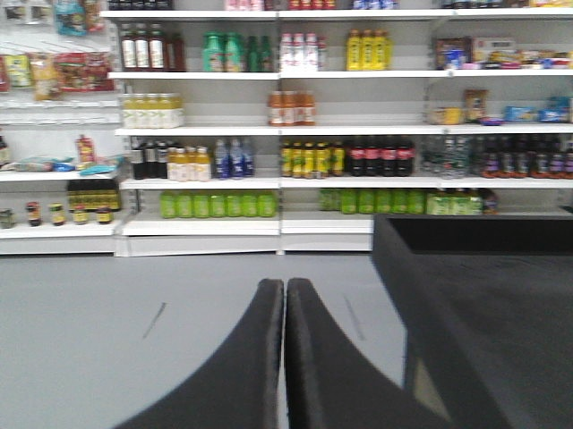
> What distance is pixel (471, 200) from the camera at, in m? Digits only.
2.541
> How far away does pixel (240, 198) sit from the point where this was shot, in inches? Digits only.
104.4
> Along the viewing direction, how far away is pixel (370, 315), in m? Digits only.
1.928
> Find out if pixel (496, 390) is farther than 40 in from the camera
No.
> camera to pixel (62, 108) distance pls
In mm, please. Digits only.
2683
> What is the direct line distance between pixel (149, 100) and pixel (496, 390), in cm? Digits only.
230.8
